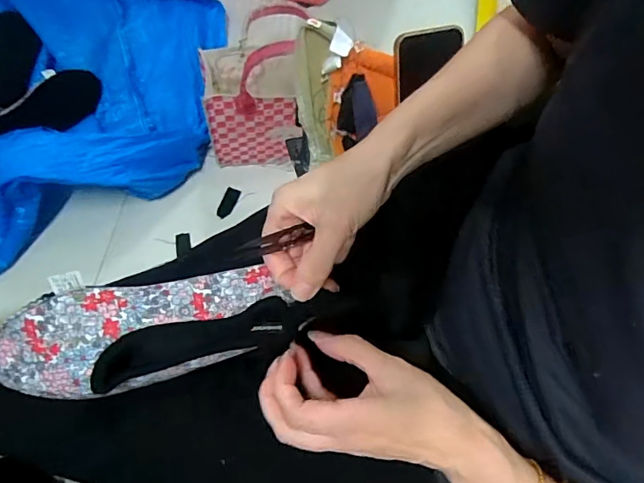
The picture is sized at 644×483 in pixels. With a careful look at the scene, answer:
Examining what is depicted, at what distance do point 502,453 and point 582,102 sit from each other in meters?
0.21

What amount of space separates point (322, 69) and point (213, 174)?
0.44 metres

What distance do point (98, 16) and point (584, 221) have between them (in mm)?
1063

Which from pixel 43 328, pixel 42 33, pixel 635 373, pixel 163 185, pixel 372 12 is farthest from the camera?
pixel 372 12

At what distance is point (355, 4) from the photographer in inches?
49.11

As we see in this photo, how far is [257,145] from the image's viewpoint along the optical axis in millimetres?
837

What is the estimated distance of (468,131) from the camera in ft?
1.28

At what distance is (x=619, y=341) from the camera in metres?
0.24

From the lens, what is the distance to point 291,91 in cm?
83.4

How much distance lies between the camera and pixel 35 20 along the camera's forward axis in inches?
36.78

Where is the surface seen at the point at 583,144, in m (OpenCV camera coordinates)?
(0.141, -0.052, 0.264)

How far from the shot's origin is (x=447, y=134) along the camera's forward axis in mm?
373

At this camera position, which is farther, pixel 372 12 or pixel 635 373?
pixel 372 12

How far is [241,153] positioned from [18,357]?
0.59 metres

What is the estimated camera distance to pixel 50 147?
0.71 m

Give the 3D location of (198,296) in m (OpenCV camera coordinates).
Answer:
(-0.093, 0.041, 0.352)

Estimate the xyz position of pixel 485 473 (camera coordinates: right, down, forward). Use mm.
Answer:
(99, 141, 294)

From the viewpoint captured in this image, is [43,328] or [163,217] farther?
[163,217]

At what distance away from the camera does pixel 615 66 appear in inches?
9.48

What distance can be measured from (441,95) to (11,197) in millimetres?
709

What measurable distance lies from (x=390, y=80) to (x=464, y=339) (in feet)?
0.93

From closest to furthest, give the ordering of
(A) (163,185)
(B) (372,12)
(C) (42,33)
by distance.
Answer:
(A) (163,185) < (C) (42,33) < (B) (372,12)

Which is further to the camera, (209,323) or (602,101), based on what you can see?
(209,323)
